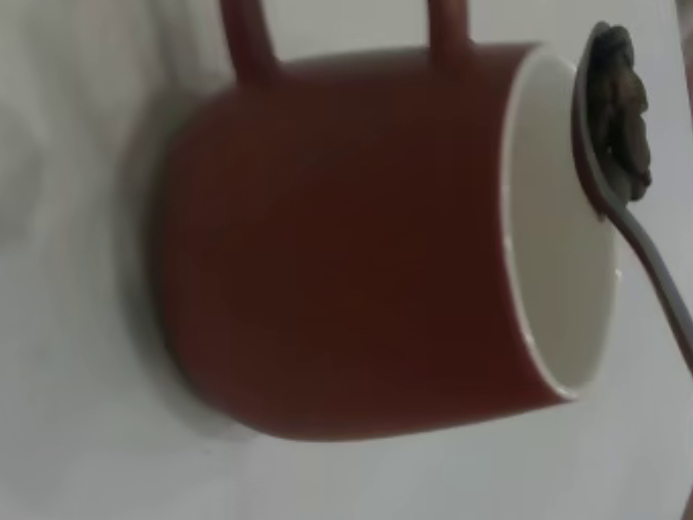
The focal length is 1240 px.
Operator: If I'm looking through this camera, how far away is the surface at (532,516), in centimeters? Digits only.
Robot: 49.4
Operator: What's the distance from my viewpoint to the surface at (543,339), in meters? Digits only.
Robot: 0.277
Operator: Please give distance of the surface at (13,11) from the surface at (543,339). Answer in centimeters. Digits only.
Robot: 13.1
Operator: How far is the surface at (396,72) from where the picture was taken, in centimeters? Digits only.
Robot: 26.9
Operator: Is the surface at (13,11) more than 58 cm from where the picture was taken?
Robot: No.
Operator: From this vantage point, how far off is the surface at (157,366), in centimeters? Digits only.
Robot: 28.3
